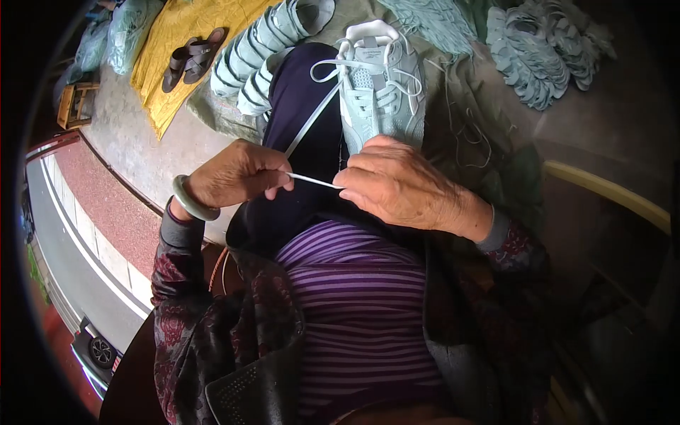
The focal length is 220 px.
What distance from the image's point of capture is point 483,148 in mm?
734

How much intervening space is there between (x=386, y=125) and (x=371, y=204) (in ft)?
0.34

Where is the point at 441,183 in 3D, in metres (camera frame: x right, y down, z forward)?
(0.088, -0.027, 0.212)

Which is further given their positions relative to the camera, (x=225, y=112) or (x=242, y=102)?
(x=225, y=112)

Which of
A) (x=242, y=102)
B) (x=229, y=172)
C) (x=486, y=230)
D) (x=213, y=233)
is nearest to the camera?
(x=229, y=172)

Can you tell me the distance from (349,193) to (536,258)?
0.915ft

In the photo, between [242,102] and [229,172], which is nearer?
[229,172]

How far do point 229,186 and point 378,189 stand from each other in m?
0.15

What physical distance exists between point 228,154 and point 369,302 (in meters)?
0.22

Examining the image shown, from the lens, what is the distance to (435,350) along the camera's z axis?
15.2 cm

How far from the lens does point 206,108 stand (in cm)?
58.0

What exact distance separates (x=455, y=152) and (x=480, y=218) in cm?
62.7

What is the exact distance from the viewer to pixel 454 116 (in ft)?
2.29

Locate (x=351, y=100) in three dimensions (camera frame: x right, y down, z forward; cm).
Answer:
(-0.5, -13.7, 25.0)

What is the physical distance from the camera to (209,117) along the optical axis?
596mm

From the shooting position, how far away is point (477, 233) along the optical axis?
21.8cm

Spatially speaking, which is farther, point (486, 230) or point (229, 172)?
point (486, 230)

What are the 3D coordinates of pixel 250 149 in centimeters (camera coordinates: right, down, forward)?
(-11.1, -6.3, 20.6)

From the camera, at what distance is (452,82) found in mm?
619

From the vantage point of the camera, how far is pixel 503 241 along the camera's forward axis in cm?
22.0

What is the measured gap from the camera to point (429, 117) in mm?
687

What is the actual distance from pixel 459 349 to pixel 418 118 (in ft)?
0.91

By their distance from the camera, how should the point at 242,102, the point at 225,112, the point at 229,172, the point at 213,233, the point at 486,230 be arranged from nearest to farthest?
1. the point at 229,172
2. the point at 486,230
3. the point at 242,102
4. the point at 225,112
5. the point at 213,233
